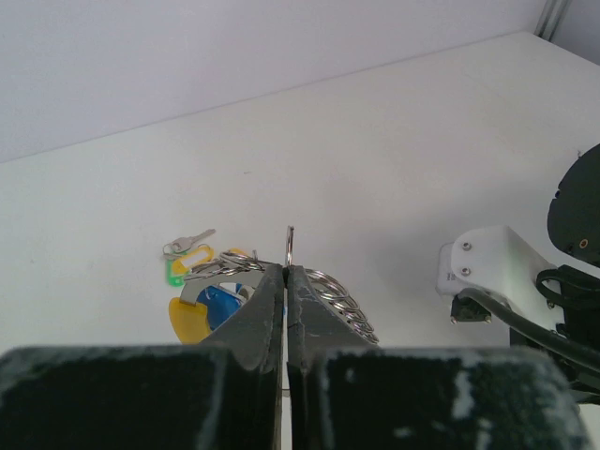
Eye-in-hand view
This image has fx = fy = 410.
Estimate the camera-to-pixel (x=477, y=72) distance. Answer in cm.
It's 70.5 cm away.

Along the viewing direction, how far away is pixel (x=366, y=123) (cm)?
I'd estimate 61.0 cm.

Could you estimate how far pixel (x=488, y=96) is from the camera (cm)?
Looks like 65.4 cm.

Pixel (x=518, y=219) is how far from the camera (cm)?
Its depth is about 47.0 cm.

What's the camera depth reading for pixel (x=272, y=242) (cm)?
Estimated at 45.8 cm.

